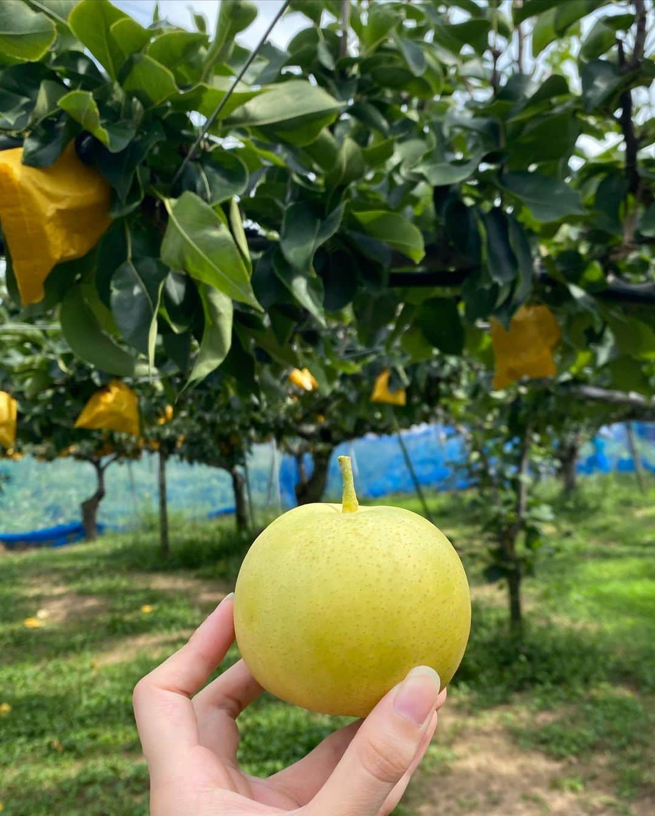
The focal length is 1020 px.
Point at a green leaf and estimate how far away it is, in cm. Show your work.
Pixel: (205, 248)
Opposite edges: (166, 199), (259, 309)
Size in the image = √((259 - 166)² + (309 - 199)²) = 144 px
Actual size ≈ 10.5 cm
Depth = focal length × actual size / size in the image = 1020 × 10.5 / 144 = 74.4 cm
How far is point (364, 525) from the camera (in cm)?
65.4
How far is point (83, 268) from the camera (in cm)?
85.3
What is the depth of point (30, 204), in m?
0.75
